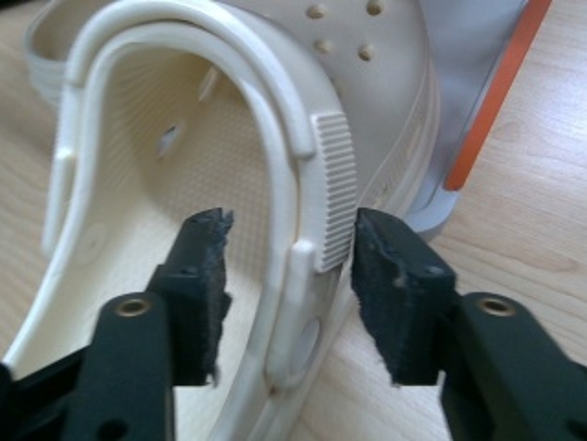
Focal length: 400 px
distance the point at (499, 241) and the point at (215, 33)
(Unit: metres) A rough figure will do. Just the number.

0.15

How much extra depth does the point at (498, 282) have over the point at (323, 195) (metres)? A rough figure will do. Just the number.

0.08

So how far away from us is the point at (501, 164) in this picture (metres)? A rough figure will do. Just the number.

0.20

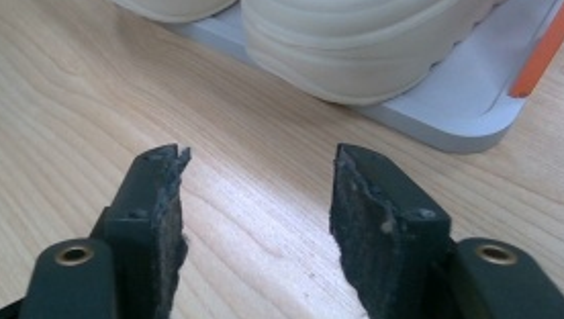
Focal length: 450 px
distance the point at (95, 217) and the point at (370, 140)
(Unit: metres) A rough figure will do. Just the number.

0.13

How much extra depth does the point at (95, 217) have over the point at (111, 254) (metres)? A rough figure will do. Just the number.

0.12

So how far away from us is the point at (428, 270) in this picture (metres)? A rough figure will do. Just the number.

0.08

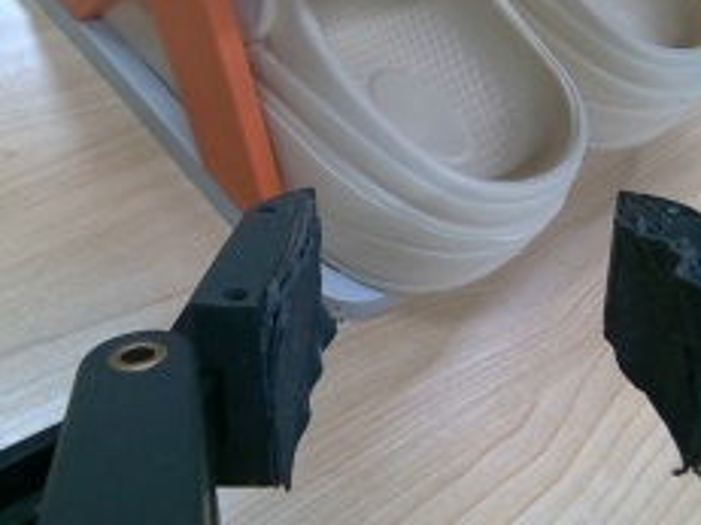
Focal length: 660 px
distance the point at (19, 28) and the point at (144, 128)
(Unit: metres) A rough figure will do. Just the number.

0.06

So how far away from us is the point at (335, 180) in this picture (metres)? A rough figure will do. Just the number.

0.18

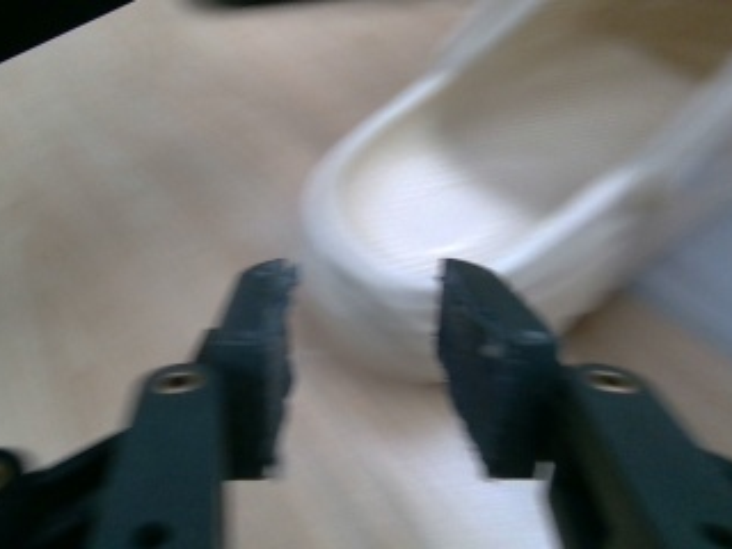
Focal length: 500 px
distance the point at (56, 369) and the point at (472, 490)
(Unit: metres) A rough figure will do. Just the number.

0.17

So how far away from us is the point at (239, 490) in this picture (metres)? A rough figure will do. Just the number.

0.17

